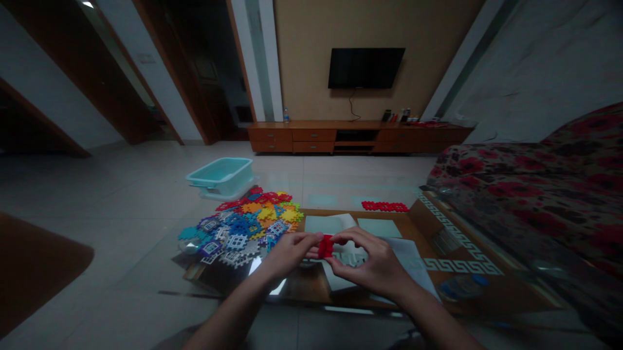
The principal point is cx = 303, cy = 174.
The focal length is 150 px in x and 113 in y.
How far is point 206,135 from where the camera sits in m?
2.41

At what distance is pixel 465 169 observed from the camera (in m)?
0.93

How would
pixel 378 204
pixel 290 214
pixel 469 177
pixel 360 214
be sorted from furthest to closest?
1. pixel 469 177
2. pixel 360 214
3. pixel 378 204
4. pixel 290 214

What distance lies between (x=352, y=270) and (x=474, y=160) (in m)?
1.19

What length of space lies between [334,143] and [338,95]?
2.391ft

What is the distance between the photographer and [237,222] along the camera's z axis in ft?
1.61

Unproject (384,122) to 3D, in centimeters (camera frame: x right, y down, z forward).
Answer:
(110.9, -94.2, 205.5)

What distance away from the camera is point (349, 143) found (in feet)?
6.04

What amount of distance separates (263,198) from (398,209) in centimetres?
52.5

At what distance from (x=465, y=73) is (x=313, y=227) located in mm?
2481

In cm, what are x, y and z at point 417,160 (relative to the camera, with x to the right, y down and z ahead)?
(143.5, -22.9, 188.6)

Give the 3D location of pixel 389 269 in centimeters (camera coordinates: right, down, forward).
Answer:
(12.2, 17.9, 21.4)

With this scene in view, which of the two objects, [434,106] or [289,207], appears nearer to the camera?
[289,207]

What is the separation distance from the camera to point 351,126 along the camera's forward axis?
1926 millimetres

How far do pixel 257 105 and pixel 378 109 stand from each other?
1531mm

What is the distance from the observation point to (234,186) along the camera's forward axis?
0.63 metres

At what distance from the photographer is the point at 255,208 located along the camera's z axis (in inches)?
21.81

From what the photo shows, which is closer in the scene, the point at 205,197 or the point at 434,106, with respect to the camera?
the point at 205,197

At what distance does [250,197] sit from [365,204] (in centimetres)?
47.1

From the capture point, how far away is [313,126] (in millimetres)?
1890

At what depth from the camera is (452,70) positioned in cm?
153.8

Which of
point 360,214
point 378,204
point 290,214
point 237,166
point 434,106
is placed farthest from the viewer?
point 434,106

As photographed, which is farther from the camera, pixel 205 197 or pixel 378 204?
pixel 205 197
